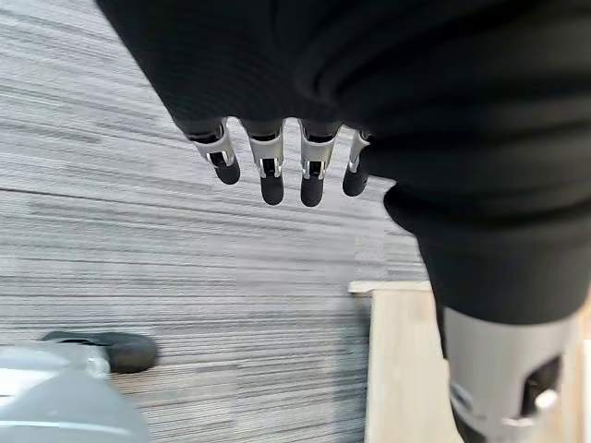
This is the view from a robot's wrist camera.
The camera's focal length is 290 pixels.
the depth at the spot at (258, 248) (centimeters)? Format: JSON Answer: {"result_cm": 59}
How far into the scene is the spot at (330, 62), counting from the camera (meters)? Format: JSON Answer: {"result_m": 0.06}
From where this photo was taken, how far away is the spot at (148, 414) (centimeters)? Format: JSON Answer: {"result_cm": 51}
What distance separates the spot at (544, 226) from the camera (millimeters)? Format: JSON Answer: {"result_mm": 54}
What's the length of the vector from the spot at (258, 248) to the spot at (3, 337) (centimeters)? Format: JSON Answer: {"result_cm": 42}
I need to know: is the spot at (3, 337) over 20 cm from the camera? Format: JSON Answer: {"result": true}
